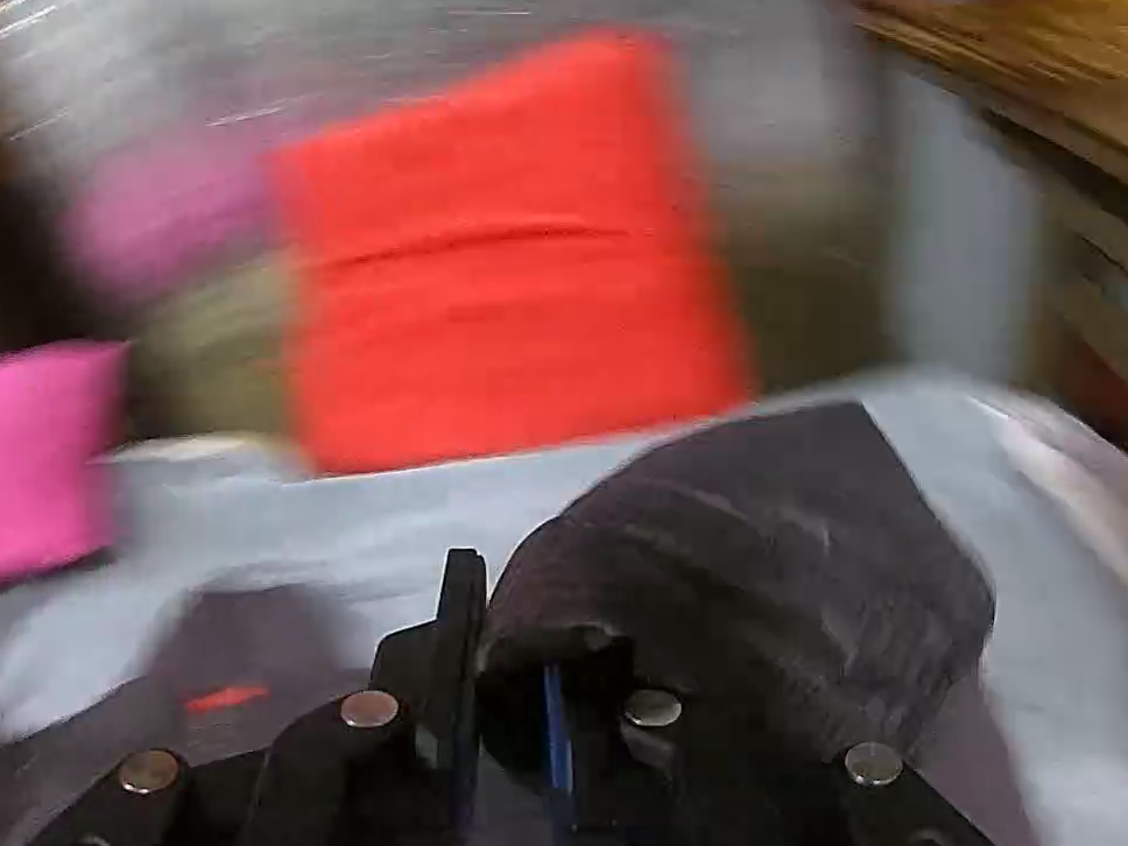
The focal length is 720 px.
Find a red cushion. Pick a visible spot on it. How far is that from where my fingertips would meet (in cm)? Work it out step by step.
Where the fingertips would meet: pixel (500, 570), depth ≈ 12.9 cm
Red cushion: pixel (508, 280), depth ≈ 59.6 cm
Forward = object depth − fingertip depth = 59.6 − 12.9 = 46.7 cm
Right of the fingertips ≈ 1.1 cm
Down from the fingertips ≈ -11.4 cm
Straight-line distance = √(forward² + right² + down²) = √(46.7² + 1.1² + (-11.4)²) = 48.1 cm
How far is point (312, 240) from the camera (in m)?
0.678
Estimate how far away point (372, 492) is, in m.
0.526
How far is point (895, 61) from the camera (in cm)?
59.8
